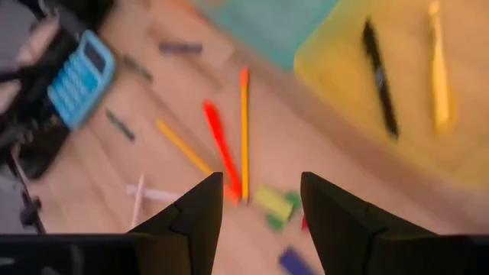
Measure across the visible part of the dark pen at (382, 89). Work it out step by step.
True span: about 13.4 cm
Edge pixels: (365, 24), (395, 139)
Apparent span = sqrt((395 - 365)^2 + (139 - 24)^2) = 119 px
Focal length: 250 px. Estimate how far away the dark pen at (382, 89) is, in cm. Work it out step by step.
Distance = focal length * true span / apparent span = 250 * 13.4 / 119 = 28.2 cm
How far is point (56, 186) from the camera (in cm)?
46.2
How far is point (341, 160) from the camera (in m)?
0.274
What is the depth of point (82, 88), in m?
0.446
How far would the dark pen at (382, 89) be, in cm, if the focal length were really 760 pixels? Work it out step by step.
Distance = focal length * true span / apparent span = 760 * 13.4 / 119 = 85.6 cm
